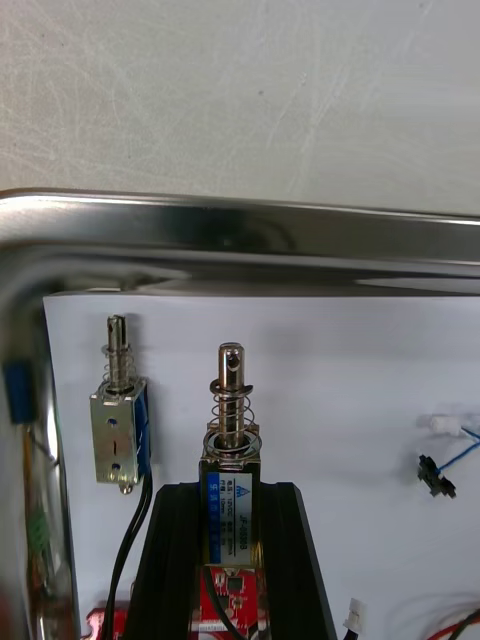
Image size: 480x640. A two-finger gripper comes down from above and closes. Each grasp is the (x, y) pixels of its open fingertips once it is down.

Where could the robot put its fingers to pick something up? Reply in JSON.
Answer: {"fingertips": [[63, 433], [181, 425]]}

